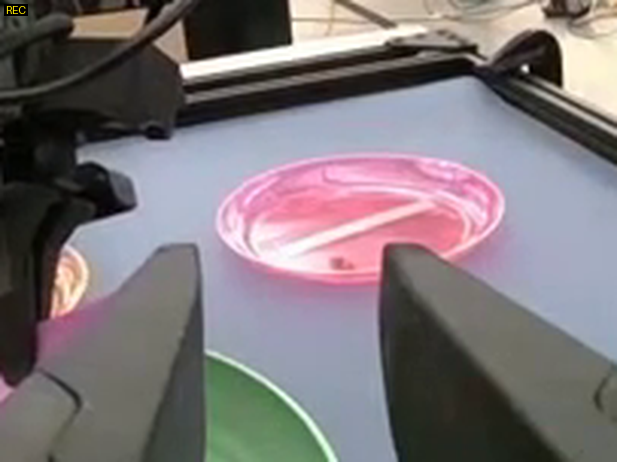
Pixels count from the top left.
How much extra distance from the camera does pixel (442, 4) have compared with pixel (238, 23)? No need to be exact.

It's 1176 millimetres farther away.

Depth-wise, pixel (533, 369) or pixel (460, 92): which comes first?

Looks like pixel (533, 369).

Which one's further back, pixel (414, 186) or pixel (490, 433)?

That would be pixel (414, 186).

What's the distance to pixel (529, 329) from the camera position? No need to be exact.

The camera is 86 millimetres from pixel (529, 329).

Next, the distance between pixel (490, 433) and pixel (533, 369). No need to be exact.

About 6 millimetres.

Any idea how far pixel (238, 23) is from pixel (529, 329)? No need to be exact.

Best guess: 2591 millimetres.

